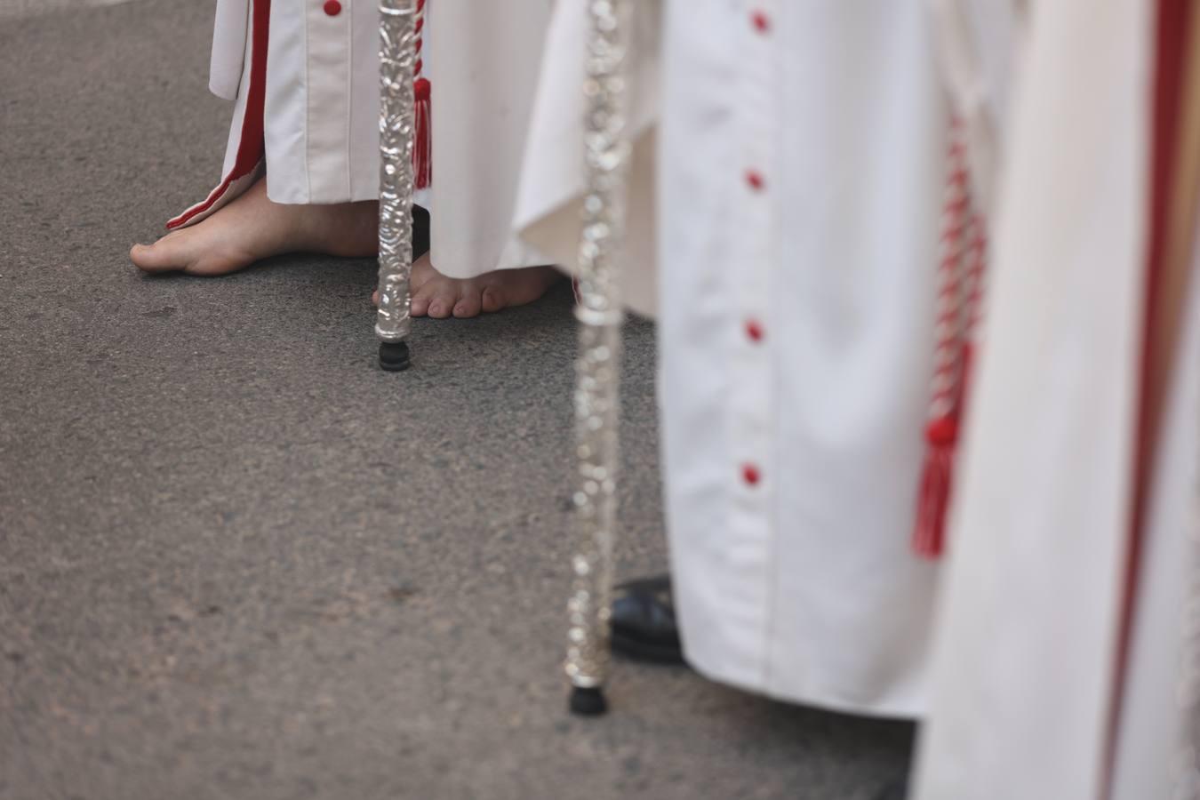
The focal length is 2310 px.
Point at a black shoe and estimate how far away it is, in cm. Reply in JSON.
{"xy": [645, 621], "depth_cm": 187.6}
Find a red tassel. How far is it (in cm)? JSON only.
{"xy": [935, 487], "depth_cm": 157.4}
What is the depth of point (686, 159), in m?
1.637
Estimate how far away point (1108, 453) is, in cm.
143.8
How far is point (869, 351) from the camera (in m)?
1.591
